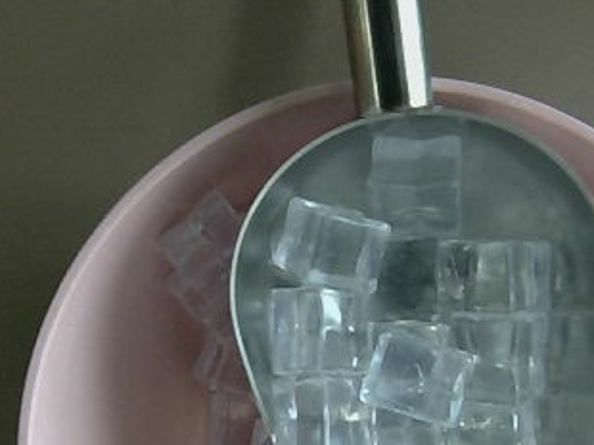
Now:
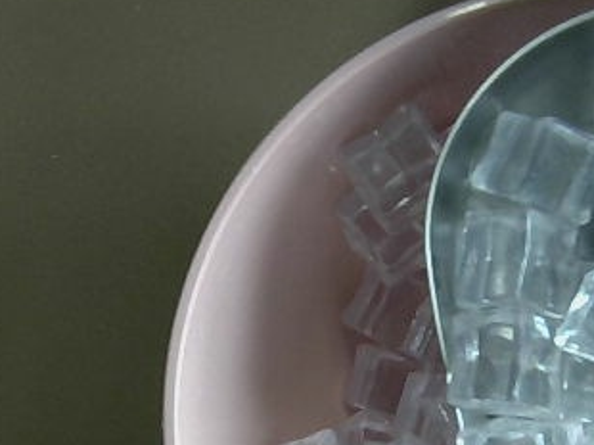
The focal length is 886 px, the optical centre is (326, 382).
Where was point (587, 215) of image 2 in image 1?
[374, 284]
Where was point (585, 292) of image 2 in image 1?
[379, 354]
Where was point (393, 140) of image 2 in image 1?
[206, 224]
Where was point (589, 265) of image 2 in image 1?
[380, 327]
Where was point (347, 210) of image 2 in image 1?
[175, 286]
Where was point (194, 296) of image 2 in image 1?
[34, 402]
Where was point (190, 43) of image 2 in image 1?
[21, 125]
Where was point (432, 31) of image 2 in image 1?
[214, 141]
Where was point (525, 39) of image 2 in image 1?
[303, 132]
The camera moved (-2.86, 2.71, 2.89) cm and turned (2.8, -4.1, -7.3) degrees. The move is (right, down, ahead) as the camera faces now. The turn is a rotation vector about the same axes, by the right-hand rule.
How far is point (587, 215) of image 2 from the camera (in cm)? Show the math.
In image 1: (374, 284)
Lens distortion: small
With the camera's turn undone = (374, 284) rotated by (-2.8, 4.1, 7.3) degrees = (447, 338)
Parallax in x = 447 - 587 = -140 px
Pixels from centre = 447 - 326 = 121 px
Depth = (focal length × move right - pixels from centre × move ahead) / parallax = (886 × (-2.86) - 121 × 2.89) / (-140) = (-2533.96 - 349.69) / (-140) = -2883.65 / (-140) = 20.6 cm
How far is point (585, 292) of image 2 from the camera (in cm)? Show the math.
In image 1: (379, 354)
Lens distortion: small
With the camera's turn undone = (379, 354) rotated by (-2.8, 4.1, 7.3) degrees = (443, 408)
Parallax in x = 443 - 585 = -142 px
Pixels from centre = 443 - 326 = 117 px
Depth = (focal length × move right - pixels from centre × move ahead) / parallax = (886 × (-2.86) - 117 × 2.89) / (-142) = (-2533.96 - 338.13) / (-142) = -2872.09 / (-142) = 20.2 cm
